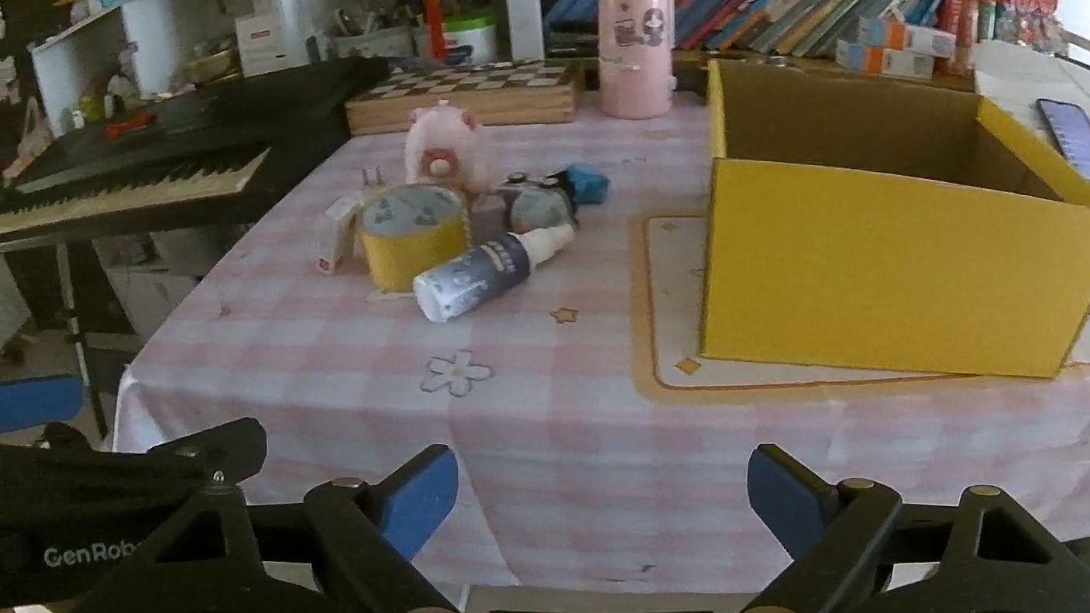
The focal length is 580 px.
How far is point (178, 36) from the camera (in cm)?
89.3
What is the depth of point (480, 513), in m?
0.34
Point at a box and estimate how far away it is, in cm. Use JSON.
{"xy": [897, 225], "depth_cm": 24.7}
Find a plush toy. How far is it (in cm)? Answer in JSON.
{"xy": [445, 145], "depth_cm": 40.1}
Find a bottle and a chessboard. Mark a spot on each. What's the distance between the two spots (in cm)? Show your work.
Bottle: at (458, 285), depth ≈ 34.2 cm
Chessboard: at (527, 89), depth ≈ 62.4 cm
Gap across the image ≈ 24.0 cm
Depth gap = 62.4 − 34.2 = 28.2 cm
Distance = √(gap across the image² + depth gap²) = √(24.0² + 28.2²) = 37.0 cm
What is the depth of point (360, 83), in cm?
71.7
